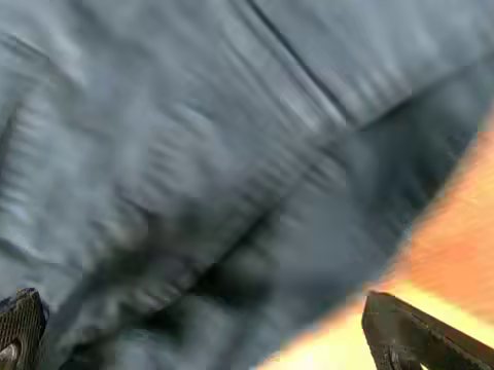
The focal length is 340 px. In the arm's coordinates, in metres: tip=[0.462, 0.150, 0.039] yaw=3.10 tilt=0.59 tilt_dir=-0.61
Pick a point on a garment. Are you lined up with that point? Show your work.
Garment: pixel (171, 159)
Spot straight below the gripper: (269, 256)
Offset right in the picture ≈ -0.047 m
Offset up in the picture ≈ 0.038 m
Picture right, in the arm's axes = (cos(yaw), sin(yaw)) = (cos(3.10), sin(3.10)) = (-0.999, 0.042)
Picture up, in the arm's axes = (-sin(yaw), cos(yaw)) = (-0.042, -0.999)
Move = offset right × picture right + offset up × picture up = -0.047 × (-0.999, 0.042) + 0.038 × (-0.042, -0.999) = (0.045, -0.040) m
Goal = tip + move = (0.462, 0.150) + (0.045, -0.040) = (0.507, 0.110) m
Length of the move = √(0.045² + (-0.040)²) = 0.060 m
Lined up (within 0.02 m)? 0.060 ≥ 0.02, so no
